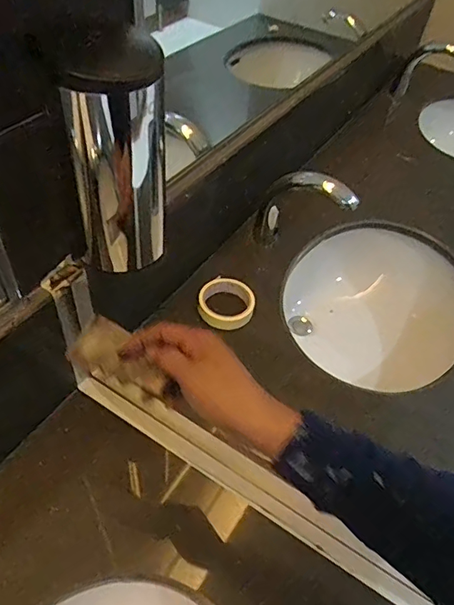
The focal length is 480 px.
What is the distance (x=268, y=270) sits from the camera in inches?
37.86

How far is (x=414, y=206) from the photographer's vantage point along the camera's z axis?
5.155 ft

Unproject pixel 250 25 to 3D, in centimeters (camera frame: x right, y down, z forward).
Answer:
(8.4, -99.8, 172.6)

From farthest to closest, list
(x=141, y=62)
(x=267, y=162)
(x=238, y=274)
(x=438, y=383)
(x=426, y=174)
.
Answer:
(x=426, y=174)
(x=238, y=274)
(x=267, y=162)
(x=438, y=383)
(x=141, y=62)

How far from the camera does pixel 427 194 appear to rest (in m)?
1.489

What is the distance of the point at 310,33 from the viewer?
5.478ft

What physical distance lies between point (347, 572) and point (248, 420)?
12.13 inches

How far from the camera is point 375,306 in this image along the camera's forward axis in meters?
1.020

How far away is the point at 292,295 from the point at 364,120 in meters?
0.692

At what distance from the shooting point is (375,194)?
1.642 metres

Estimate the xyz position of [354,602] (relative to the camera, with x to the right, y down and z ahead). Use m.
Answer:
(0.148, 0.350, 0.558)

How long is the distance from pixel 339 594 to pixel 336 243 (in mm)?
771

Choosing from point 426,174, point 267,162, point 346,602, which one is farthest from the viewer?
point 426,174

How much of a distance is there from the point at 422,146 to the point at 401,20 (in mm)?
426

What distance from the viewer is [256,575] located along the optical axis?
0.602m

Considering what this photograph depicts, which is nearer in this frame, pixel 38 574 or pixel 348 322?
pixel 38 574

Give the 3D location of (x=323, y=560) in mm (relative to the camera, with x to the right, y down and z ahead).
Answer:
(117, 312, 580)

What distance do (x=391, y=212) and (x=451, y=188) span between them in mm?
320

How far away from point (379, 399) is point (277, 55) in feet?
4.714

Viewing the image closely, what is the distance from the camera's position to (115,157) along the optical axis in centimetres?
42.9

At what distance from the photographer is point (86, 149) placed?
421 millimetres

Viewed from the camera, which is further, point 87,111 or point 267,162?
point 267,162

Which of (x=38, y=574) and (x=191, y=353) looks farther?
(x=38, y=574)
